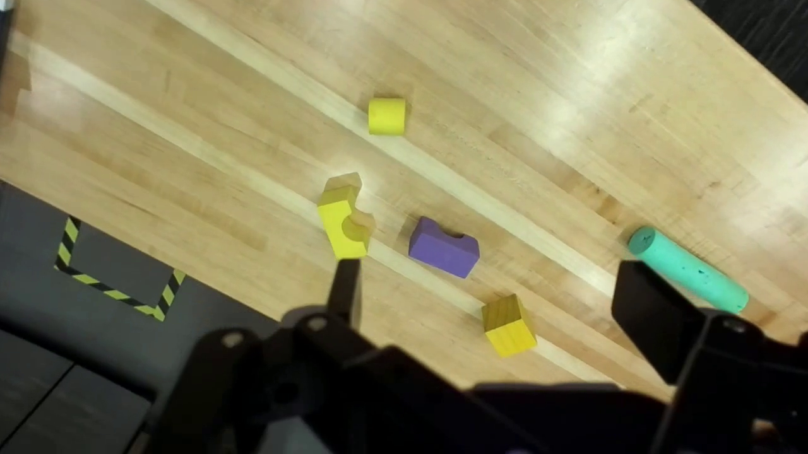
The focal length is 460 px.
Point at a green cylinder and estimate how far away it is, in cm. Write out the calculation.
Location: (694, 272)
Endpoints: (632, 234), (744, 308)
Span in pixels = √((744 - 632)² + (308 - 234)²) = 134 px
Real span ≈ 16.8 cm
Depth = focal length × real span / span in pixels = 460 × 16.8 / 134 = 57.7 cm
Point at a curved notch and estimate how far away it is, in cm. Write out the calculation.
Location: (444, 248)
Endpoints: (412, 234), (476, 263)
Span in pixels = √((476 - 412)² + (263 - 234)²) = 70 px
Real span ≈ 8.1 cm
Depth = focal length × real span / span in pixels = 460 × 8.1 / 70 = 53.2 cm
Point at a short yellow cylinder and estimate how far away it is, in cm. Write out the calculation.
Location: (386, 116)
Endpoints: (368, 116), (406, 116)
Span in pixels = 406 - 368 = 38 px
Real span ≈ 3.8 cm
Depth = focal length × real span / span in pixels = 460 × 3.8 / 38 = 46.0 cm
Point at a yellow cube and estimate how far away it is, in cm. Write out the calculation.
Location: (509, 327)
Endpoints: (494, 299), (518, 353)
Span in pixels = √((518 - 494)² + (353 - 299)²) = 59 px
Real span ≈ 7.4 cm
Depth = focal length × real span / span in pixels = 460 × 7.4 / 59 = 57.7 cm
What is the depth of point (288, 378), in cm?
11.0
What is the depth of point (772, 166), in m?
0.50
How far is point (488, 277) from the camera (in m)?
0.59
